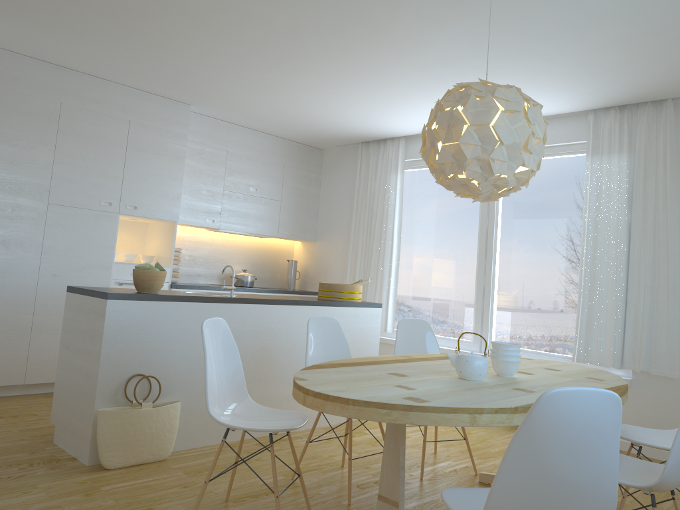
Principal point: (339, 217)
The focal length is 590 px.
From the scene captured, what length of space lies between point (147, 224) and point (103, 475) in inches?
130

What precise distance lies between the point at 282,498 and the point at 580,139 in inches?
148

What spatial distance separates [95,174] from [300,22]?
8.20ft

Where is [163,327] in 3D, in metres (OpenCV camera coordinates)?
(-1.07, 0.67, 3.57)

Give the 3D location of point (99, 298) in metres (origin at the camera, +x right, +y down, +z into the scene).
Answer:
(-1.39, 0.47, 3.39)

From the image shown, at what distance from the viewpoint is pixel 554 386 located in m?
2.66

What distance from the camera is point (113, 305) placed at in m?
3.35

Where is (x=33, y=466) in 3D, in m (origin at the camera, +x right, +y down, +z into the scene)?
(-1.65, 1.34, 3.16)

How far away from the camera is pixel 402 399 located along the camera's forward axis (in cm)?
209

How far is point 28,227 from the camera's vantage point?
4.70 meters

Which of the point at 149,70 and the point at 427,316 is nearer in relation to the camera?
the point at 149,70

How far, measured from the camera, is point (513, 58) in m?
3.97

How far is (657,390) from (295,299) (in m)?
2.78

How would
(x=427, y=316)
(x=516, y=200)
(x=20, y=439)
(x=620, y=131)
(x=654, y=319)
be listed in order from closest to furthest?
(x=20, y=439), (x=654, y=319), (x=620, y=131), (x=516, y=200), (x=427, y=316)

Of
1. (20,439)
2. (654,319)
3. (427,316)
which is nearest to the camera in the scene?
(20,439)

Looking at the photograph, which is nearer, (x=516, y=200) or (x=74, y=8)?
(x=74, y=8)

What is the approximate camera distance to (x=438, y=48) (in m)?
3.90

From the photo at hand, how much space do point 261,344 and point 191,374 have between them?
56cm

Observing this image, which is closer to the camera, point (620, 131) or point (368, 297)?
point (620, 131)

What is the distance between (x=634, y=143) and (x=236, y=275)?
4.19 metres

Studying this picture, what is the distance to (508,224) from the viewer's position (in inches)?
217

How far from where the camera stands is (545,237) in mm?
5251

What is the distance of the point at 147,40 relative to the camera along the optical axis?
419cm
